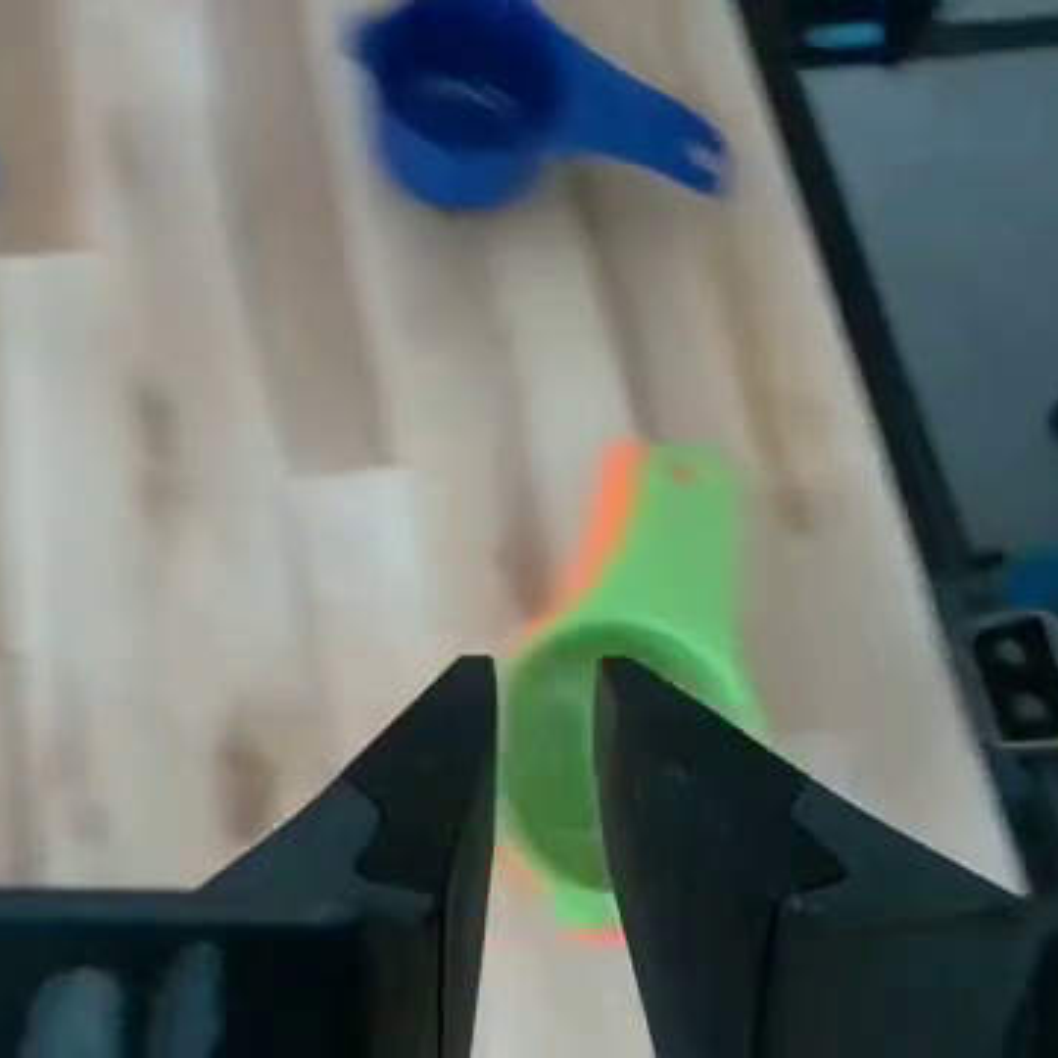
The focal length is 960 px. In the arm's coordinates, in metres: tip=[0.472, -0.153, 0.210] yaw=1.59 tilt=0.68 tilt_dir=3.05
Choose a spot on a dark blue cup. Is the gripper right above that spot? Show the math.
Dark blue cup: pixel (504, 98)
Going straight down, the gripper lands at: (447, 807)
Offset right in the picture ≈ 0.019 m
Offset up in the picture ≈ 0.270 m
Picture right, in the arm's axes = (cos(yaw), sin(yaw)) = (cos(1.59), sin(1.59)) = (-0.019, 1.000)
Picture up, in the arm's axes = (-sin(yaw), cos(yaw)) = (-1.000, -0.019)
Move = offset right × picture right + offset up × picture up = 0.019 × (-0.019, 1.000) + 0.270 × (-1.000, -0.019) = (-0.270, 0.014) m
New position = tip + move = (0.472, -0.153) + (-0.270, 0.014) = (0.202, -0.139) m
Distance to move = √((-0.270)² + 0.014²) = 0.270 m
Lined up (within 0.02 m)? 0.270 ≥ 0.02, so no
